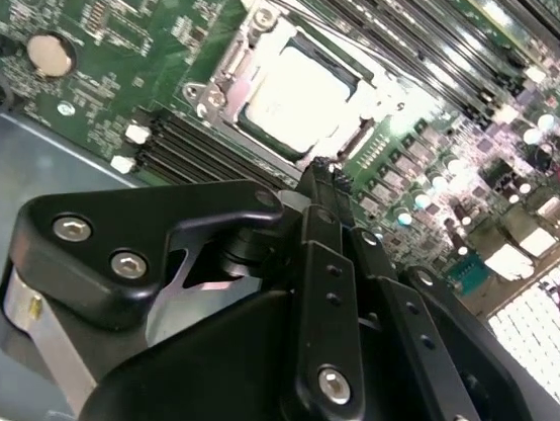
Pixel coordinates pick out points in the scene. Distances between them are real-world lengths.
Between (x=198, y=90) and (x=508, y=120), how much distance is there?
15.6 cm

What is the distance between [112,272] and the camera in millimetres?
69

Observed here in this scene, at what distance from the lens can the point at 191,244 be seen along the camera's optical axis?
95 millimetres

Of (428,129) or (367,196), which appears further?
(367,196)

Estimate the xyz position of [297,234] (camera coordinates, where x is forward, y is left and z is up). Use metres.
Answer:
(0.110, -0.005, -0.007)

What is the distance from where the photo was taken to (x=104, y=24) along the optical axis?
196 mm

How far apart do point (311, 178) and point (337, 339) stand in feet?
0.28

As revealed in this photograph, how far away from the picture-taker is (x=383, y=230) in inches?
9.77

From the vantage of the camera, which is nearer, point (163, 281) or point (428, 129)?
point (163, 281)

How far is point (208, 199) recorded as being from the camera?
3.95 inches

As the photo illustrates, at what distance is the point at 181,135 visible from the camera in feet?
0.72

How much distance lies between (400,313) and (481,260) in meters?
0.19

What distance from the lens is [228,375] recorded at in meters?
0.06

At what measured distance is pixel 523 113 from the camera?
20.7cm

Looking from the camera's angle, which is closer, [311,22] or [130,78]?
[311,22]

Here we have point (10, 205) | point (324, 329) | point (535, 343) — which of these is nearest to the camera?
point (324, 329)

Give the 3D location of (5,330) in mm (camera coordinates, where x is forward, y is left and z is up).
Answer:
(81, 55, -24)

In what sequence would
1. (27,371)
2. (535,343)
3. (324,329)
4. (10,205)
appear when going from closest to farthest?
(324,329) < (27,371) < (10,205) < (535,343)

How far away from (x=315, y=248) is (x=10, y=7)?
199mm

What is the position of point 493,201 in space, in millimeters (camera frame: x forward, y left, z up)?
(235, -128, 5)

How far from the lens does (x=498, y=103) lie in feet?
0.63

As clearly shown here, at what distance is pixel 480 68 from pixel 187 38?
14.5 centimetres

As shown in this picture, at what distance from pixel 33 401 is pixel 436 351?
114 mm
